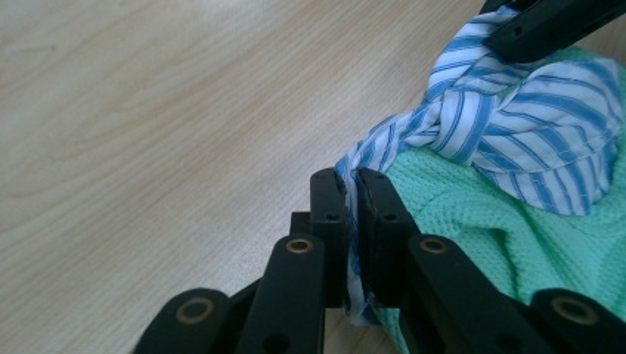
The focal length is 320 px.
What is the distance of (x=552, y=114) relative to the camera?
89mm

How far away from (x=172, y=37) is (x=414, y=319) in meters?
0.16

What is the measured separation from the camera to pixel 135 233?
127 mm

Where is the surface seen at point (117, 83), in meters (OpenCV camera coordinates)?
(-0.092, -0.044, 0.149)

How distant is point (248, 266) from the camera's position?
4.91 inches

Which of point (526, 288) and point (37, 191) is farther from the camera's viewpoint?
point (37, 191)

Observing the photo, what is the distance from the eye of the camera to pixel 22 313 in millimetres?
117

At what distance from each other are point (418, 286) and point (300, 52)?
129 millimetres

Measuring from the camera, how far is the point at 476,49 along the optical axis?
107mm

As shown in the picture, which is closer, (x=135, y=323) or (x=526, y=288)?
(x=526, y=288)

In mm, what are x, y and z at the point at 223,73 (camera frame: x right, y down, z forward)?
(-43, -50, 153)

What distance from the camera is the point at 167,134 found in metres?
0.14

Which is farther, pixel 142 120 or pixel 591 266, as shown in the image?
pixel 142 120

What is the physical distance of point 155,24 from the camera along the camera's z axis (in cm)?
16.0

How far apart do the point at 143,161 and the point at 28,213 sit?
1.89 inches

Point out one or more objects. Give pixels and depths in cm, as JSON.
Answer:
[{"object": "knot", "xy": [443, 123], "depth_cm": 9.4}]

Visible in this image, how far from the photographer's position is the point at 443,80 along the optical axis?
0.11m

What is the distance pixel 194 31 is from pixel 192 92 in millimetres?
35
